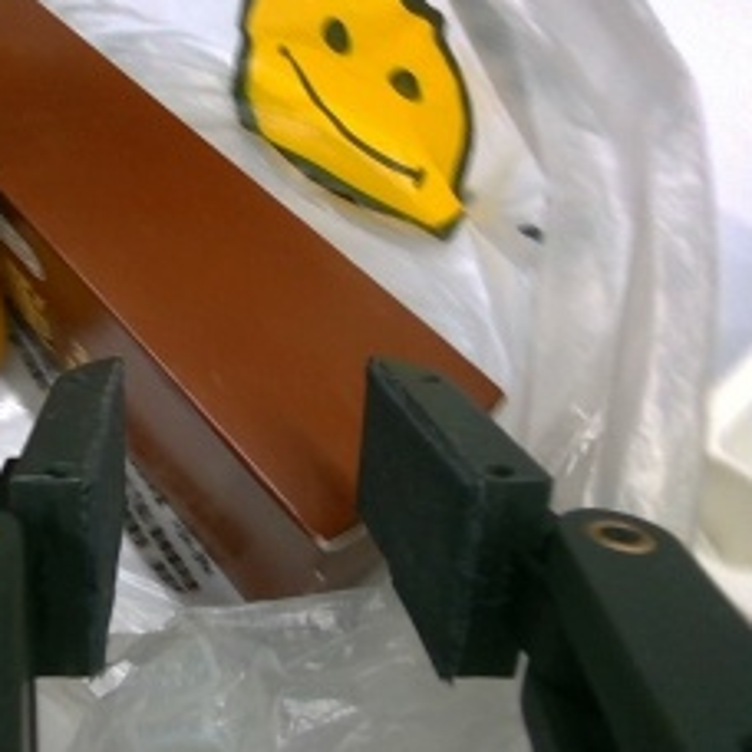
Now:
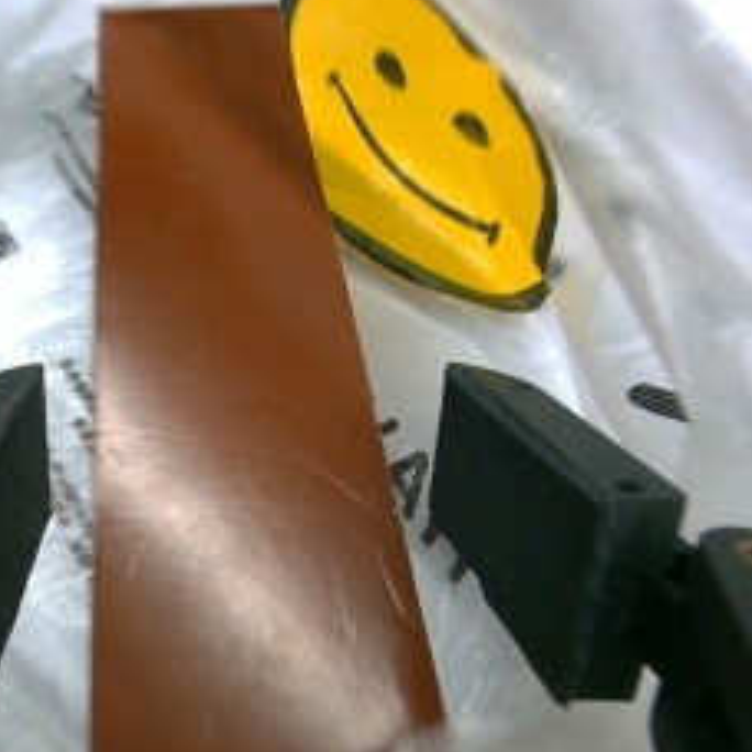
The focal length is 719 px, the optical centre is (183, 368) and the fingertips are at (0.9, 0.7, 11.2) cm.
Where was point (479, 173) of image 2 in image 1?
[410, 125]
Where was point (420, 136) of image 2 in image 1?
[360, 96]
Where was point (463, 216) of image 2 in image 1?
[395, 164]
